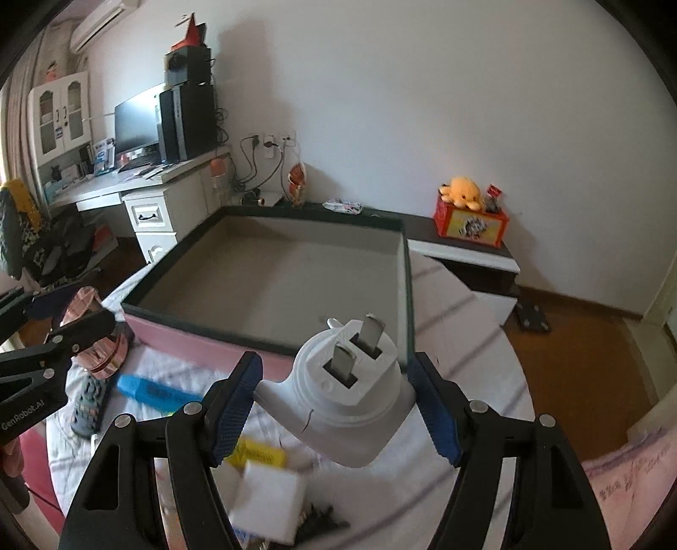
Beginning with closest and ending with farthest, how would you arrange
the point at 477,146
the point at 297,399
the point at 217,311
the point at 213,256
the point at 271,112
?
the point at 297,399, the point at 217,311, the point at 213,256, the point at 477,146, the point at 271,112

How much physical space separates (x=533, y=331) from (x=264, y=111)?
1854mm

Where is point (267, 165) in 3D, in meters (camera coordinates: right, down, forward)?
(-0.335, -0.636, 1.193)

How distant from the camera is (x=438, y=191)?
1.124 metres

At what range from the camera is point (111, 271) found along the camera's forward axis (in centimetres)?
146.9

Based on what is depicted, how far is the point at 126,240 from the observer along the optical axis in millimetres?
1750

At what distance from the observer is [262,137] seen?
3.648ft

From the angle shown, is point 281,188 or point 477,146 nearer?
point 477,146

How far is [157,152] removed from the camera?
110.8cm

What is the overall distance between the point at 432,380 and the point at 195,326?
176 mm

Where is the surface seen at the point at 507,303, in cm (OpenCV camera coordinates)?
(80.9, 6.4, 101.1)

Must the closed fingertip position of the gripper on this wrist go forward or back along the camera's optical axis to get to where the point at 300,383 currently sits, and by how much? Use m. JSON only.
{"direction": "back", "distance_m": 0.047}

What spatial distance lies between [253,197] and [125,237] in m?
1.535

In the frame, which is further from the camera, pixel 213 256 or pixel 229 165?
pixel 229 165

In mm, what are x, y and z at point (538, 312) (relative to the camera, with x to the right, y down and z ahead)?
(1277, 139, 1244)

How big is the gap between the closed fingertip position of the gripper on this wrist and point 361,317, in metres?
0.143

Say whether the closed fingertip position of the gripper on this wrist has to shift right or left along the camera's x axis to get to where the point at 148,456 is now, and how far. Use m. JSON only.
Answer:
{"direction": "left", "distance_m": 0.060}

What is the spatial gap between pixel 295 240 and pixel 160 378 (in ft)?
0.856

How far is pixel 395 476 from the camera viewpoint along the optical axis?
0.148 m

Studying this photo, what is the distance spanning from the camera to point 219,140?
111.1 centimetres

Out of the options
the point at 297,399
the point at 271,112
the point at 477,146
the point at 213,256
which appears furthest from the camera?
the point at 271,112

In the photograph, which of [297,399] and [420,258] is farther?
[420,258]

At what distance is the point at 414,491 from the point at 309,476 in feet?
0.249

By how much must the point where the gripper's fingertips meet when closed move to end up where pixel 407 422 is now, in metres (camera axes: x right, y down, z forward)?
(0.058, 0.069, 0.053)

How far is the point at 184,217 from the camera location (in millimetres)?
957

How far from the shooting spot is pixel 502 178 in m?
1.010

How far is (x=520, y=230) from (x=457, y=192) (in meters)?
0.550
